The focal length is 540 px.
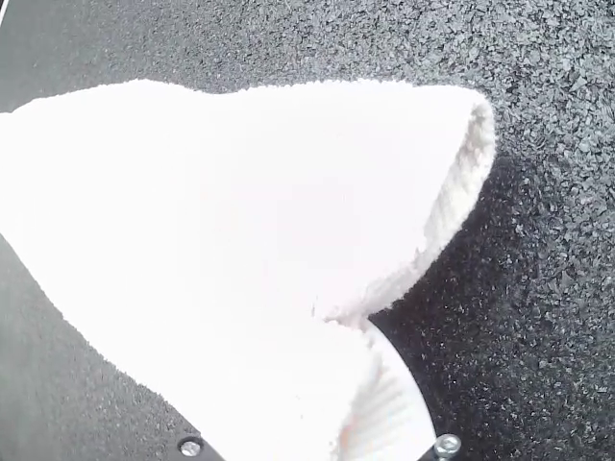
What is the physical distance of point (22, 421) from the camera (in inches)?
13.18

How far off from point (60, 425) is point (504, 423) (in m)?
0.27

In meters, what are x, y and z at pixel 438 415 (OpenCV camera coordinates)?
(0.027, 0.038, 0.107)

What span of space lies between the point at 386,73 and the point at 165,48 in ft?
0.37

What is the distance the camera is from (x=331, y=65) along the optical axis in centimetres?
13.4

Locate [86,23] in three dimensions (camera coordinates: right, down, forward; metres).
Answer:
(-0.137, -0.131, 0.267)

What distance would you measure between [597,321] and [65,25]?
13.85 inches

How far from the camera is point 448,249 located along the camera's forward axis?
107mm

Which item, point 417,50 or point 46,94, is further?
point 46,94

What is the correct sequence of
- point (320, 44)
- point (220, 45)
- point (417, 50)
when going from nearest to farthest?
point (417, 50) < point (320, 44) < point (220, 45)

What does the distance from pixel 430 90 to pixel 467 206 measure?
0.03m

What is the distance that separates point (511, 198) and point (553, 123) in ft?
0.06

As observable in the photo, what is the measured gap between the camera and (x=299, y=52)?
0.14 m

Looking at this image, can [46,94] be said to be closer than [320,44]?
No

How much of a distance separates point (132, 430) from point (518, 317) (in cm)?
16.9

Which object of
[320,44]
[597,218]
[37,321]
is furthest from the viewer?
[37,321]

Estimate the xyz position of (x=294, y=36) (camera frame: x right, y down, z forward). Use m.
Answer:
(-0.006, -0.059, 0.144)

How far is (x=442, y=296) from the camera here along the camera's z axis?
0.11 meters

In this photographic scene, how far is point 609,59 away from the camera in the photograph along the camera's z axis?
0.277 ft

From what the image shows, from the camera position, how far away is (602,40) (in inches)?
3.35

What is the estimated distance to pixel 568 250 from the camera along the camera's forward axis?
0.300 ft

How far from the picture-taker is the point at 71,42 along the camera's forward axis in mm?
284

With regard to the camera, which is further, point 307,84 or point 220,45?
point 220,45
